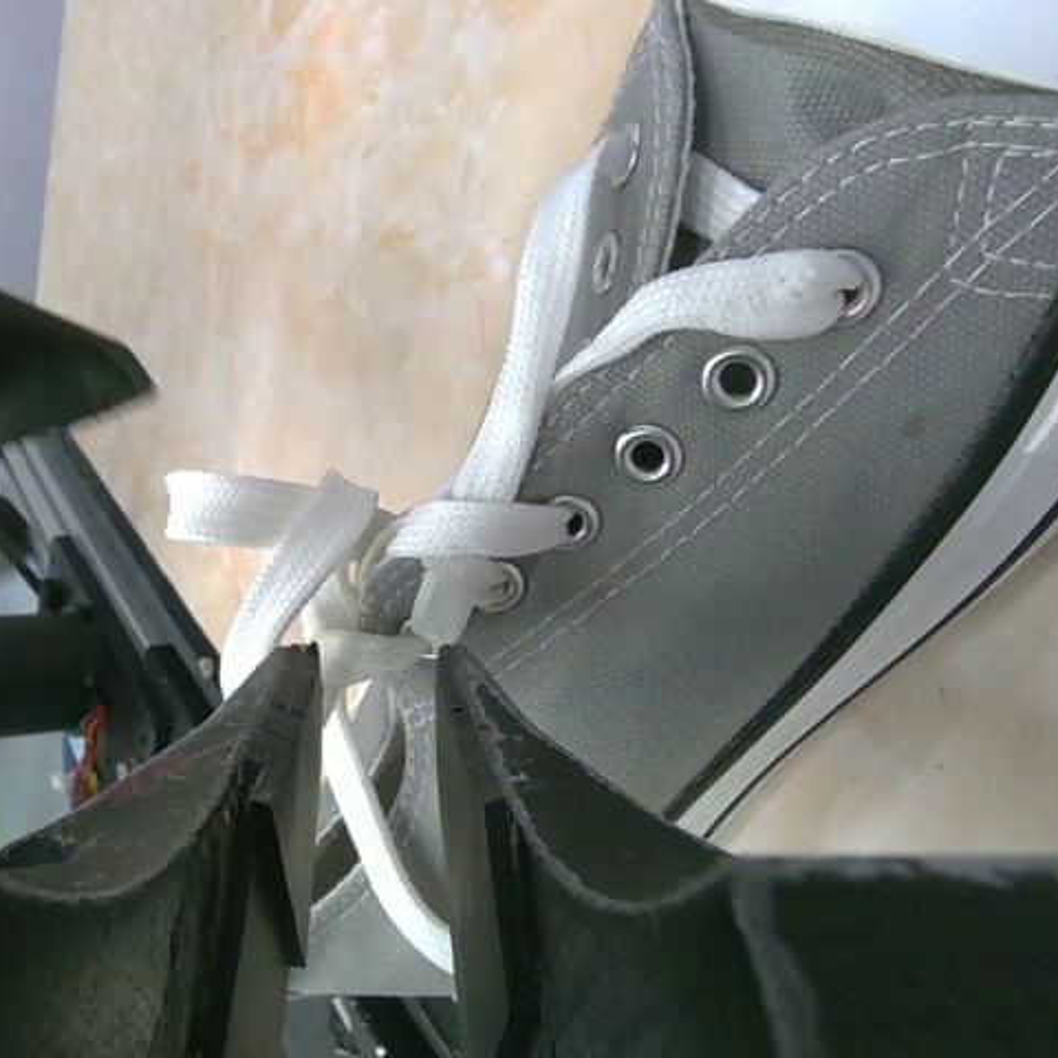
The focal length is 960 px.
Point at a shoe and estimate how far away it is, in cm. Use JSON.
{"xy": [900, 236], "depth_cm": 11.2}
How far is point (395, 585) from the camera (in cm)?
15.5
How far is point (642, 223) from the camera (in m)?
0.135
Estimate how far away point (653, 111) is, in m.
0.135
